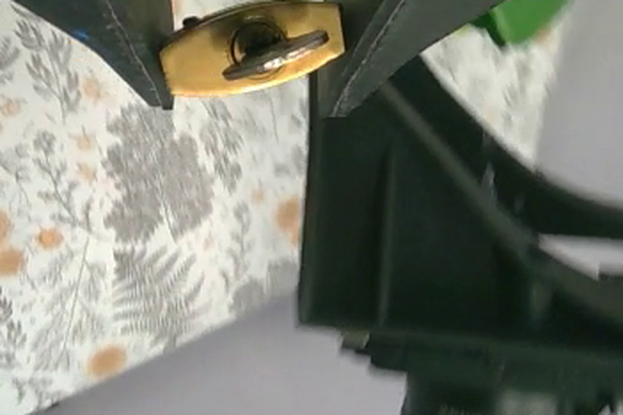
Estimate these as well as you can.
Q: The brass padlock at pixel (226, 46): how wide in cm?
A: 1.4 centimeters
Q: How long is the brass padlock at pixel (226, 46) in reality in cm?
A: 3.1 centimeters
